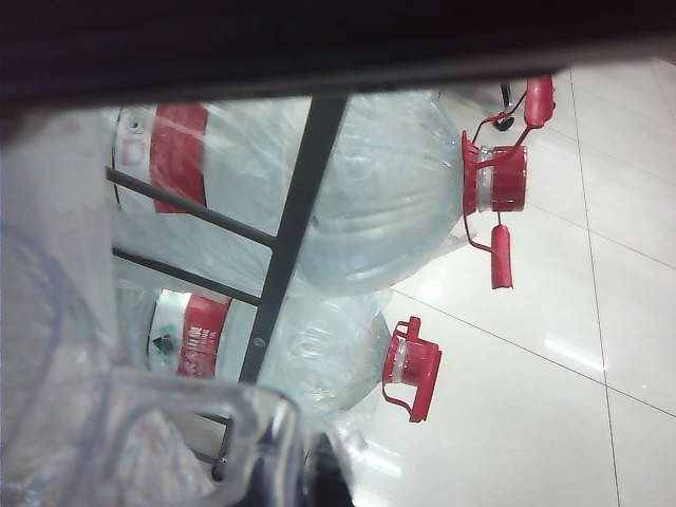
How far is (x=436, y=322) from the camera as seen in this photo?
3.615 ft

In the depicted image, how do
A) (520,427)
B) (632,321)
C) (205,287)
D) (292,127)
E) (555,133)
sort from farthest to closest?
(555,133)
(632,321)
(520,427)
(205,287)
(292,127)

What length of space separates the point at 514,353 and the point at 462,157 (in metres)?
0.79

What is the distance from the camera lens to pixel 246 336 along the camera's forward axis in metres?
0.61

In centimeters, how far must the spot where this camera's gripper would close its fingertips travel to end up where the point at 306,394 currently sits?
55.2

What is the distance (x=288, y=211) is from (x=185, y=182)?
14.7 cm

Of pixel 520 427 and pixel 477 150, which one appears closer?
pixel 477 150

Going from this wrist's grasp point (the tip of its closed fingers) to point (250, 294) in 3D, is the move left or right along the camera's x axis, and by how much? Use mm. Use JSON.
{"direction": "left", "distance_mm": 89}

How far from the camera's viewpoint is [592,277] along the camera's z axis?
53.81 inches

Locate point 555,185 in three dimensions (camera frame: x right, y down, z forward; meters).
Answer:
(0.710, -0.237, 1.645)

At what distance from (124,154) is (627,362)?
1.21 m

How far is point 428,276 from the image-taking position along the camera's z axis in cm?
119.4

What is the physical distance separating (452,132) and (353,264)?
151 millimetres

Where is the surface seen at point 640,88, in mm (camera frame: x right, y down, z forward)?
(1555, -883, 2549)

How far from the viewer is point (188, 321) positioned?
25.52 inches

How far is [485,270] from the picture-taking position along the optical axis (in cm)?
126.1

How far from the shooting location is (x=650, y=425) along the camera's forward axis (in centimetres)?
107.7

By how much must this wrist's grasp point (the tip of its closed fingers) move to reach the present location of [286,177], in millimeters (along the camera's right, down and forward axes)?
(-42, -103, 312)

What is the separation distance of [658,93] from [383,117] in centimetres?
281.5

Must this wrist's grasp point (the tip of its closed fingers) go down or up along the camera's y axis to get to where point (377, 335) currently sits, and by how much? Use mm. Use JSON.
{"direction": "down", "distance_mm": 77}

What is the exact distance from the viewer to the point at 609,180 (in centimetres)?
178.0

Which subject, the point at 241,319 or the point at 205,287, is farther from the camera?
the point at 241,319

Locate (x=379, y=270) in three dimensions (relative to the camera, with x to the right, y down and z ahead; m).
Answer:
(0.031, 0.015, 0.452)

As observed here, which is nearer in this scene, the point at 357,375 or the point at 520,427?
the point at 357,375

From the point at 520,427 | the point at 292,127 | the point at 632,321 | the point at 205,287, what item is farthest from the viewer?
the point at 632,321

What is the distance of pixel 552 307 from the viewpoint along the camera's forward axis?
1.24m

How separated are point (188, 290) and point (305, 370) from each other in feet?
0.62
